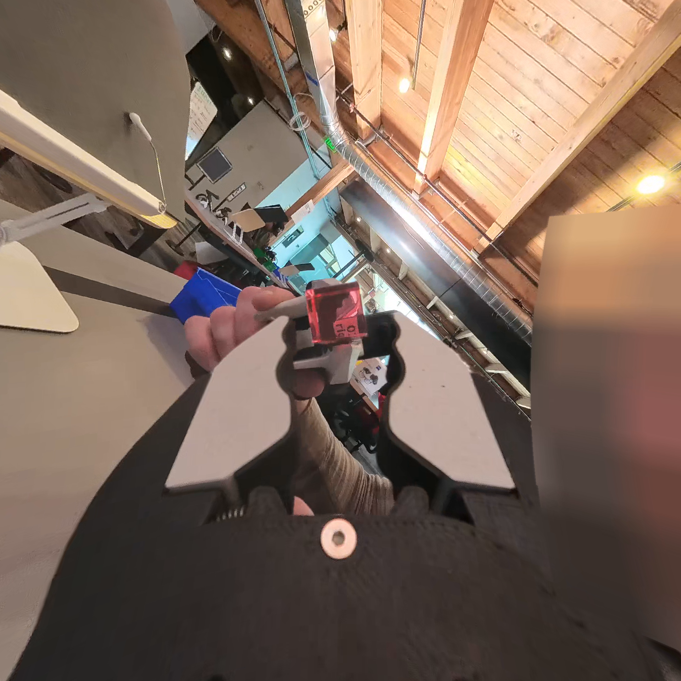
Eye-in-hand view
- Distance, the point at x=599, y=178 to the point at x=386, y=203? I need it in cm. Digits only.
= 281.6
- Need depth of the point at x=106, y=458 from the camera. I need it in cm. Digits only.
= 26.8
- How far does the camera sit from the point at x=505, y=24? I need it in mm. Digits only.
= 2218
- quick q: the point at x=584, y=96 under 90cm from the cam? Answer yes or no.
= no
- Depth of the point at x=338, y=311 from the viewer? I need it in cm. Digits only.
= 13.1
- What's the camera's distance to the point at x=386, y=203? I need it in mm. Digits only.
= 4684
